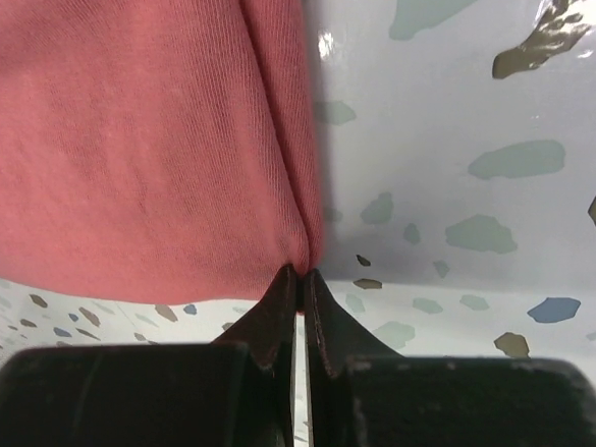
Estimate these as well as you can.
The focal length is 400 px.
What's the distance to the point at column 215, row 216 from the camera position?
Options: 5.0 cm | 13.6 cm | 8.2 cm
Answer: 13.6 cm
I'm checking: the point at column 314, row 262 further than 27 cm from the camera?
Options: Yes | No
Answer: No
Determine whether the point at column 237, row 48 is positioned at a distance of less than 5 cm from the camera.
Options: No | Yes
Answer: No
Please tell me the depth of the point at column 562, row 153 as seen from the camera.
Options: 4.6 cm | 9.2 cm | 18.3 cm | 2.3 cm
Answer: 9.2 cm
i need the depth for the point at column 110, row 19
Options: 47.4 cm | 10.0 cm | 21.8 cm
Answer: 10.0 cm
At what distance from the camera does the point at column 571, row 95 appear?
Options: 3.9 cm | 0.9 cm | 1.8 cm | 8.3 cm
Answer: 8.3 cm
Where along the depth axis is the point at column 476, row 88, counting from the camera?
Options: 4.5 cm | 2.3 cm | 1.2 cm | 8.8 cm
Answer: 8.8 cm
